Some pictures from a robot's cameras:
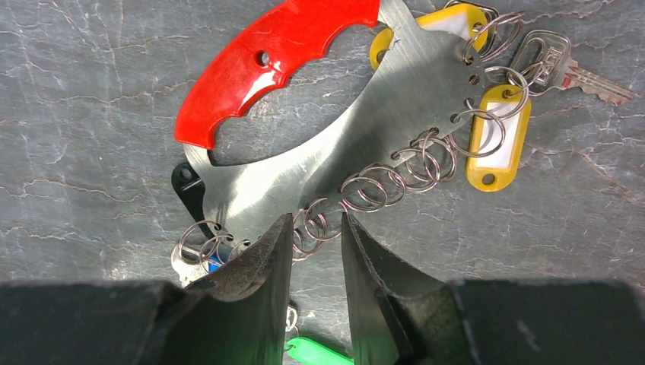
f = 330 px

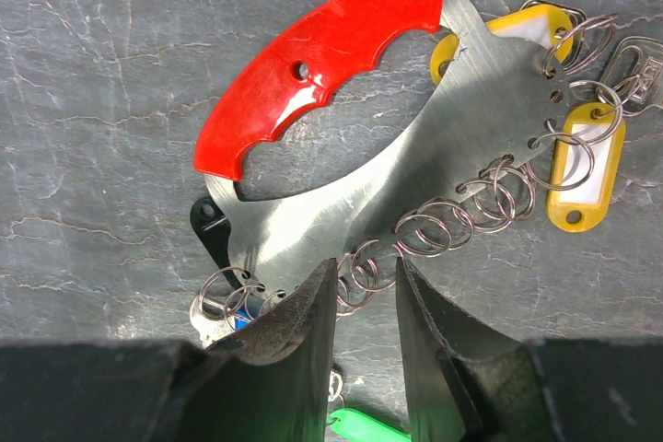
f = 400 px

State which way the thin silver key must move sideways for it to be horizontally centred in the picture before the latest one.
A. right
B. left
B. left

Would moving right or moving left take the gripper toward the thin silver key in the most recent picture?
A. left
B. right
B. right

